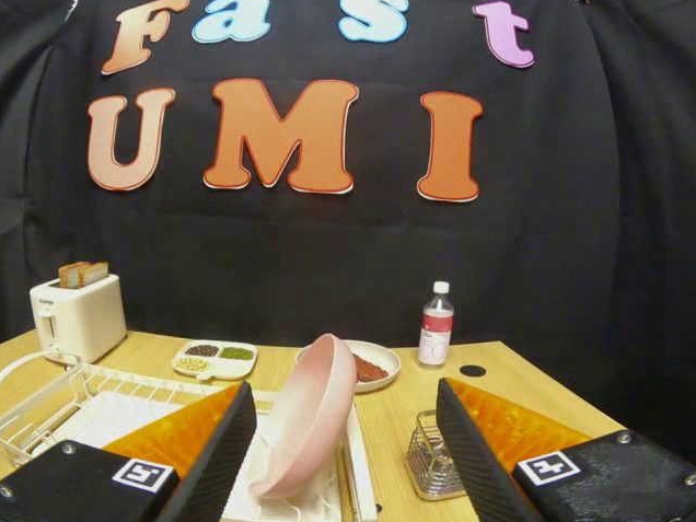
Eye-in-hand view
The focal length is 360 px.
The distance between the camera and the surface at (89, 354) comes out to 49.4 cm.
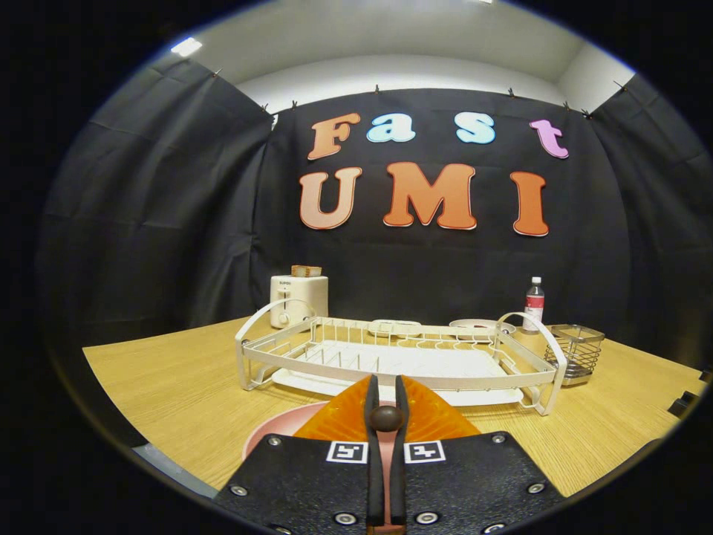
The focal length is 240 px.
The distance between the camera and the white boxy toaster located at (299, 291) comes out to 60.6 cm.
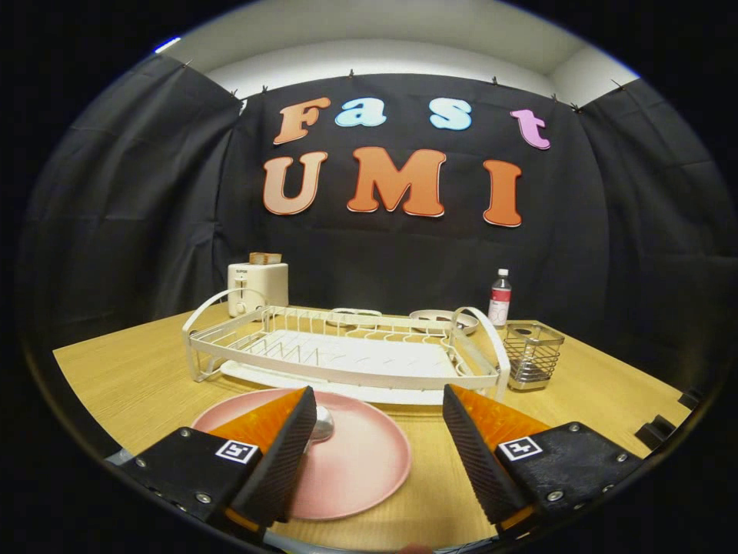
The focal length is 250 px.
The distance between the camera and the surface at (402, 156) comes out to 83.4 cm.
